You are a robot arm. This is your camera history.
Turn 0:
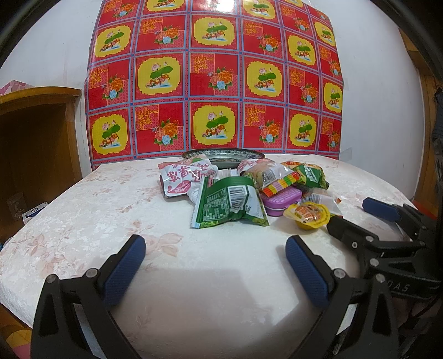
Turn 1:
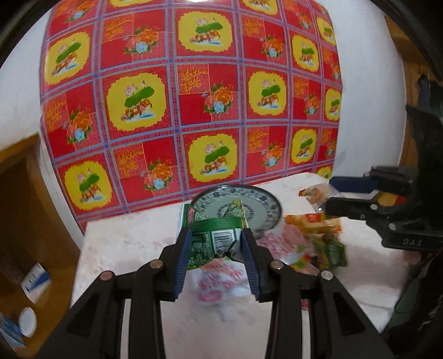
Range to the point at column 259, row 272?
Approx. 0.076m.
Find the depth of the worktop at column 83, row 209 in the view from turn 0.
Approx. 0.163m.
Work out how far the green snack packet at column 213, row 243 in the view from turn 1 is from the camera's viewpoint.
Approx. 0.113m.
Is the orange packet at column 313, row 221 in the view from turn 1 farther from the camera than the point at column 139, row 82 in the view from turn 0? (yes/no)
No.
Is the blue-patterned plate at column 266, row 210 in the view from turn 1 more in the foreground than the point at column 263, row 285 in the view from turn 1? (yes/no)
No.
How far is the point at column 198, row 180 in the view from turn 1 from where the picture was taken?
Approx. 0.391m.
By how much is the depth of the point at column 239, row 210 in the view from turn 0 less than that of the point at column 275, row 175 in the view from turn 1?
0.326m.
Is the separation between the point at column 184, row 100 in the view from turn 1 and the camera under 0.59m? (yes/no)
Yes.
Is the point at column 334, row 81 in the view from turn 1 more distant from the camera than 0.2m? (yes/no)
Yes.
